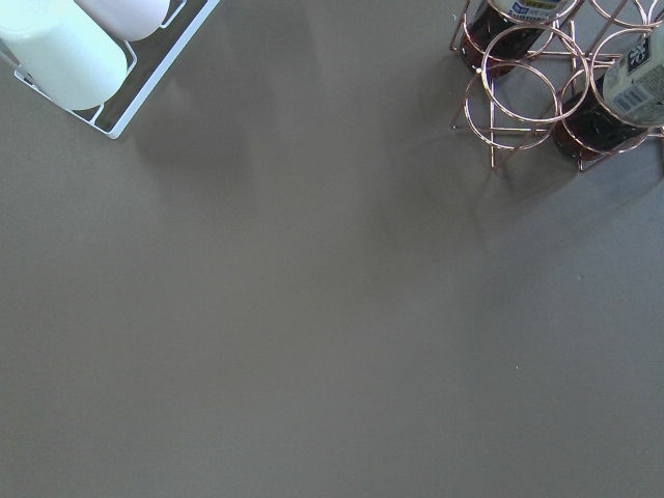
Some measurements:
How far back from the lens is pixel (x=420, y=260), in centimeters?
Roughly 42.5 centimeters.
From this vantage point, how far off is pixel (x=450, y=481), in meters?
Roughly 0.391 meters.
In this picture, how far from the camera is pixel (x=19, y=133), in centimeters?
Roughly 45.3 centimeters.
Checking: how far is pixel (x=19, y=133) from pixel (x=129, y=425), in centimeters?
Roughly 29.0 centimeters.
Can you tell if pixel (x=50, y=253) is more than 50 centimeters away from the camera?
No.
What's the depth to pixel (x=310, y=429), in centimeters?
Roughly 39.8 centimeters.
